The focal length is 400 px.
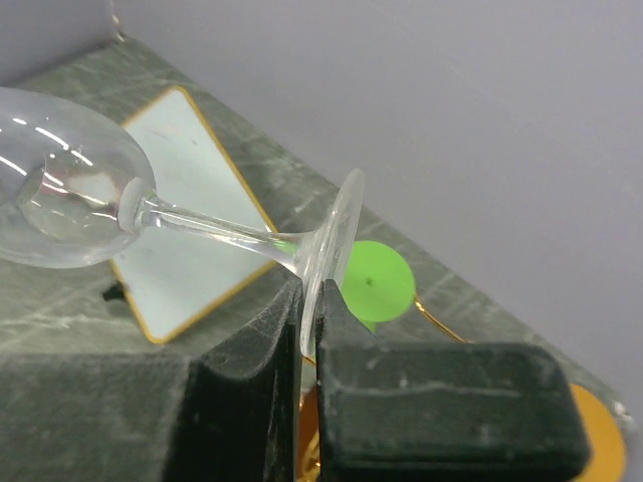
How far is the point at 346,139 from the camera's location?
629 millimetres

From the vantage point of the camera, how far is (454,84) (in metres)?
0.467

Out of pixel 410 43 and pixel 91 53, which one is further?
pixel 91 53

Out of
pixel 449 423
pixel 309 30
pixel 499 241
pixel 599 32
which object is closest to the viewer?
pixel 449 423

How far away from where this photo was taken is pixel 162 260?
50.7 cm

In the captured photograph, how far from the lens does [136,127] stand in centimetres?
55.1

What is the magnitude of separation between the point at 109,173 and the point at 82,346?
1.434 ft

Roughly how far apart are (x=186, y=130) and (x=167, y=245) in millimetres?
159

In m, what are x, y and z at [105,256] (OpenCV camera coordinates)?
(-0.090, 0.007, 0.158)

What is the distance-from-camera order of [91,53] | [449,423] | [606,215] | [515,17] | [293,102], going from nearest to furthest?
1. [449,423]
2. [515,17]
3. [606,215]
4. [293,102]
5. [91,53]

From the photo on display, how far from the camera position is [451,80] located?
0.466 meters

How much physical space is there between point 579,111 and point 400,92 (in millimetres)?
209

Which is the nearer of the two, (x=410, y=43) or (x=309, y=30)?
(x=410, y=43)

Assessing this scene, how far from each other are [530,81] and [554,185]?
13.3cm

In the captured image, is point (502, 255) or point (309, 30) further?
point (502, 255)

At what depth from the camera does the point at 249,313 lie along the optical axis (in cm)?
56.0

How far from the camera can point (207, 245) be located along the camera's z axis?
0.497 m

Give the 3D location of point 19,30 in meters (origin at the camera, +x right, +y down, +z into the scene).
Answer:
(-0.514, -0.345, 0.651)

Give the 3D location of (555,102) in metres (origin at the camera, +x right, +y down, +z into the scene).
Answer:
(0.239, -0.143, 0.414)

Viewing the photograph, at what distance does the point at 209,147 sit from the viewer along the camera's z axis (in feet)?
1.713

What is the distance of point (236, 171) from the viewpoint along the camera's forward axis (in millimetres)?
510

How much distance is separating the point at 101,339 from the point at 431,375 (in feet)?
1.841

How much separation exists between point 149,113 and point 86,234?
18.43 inches
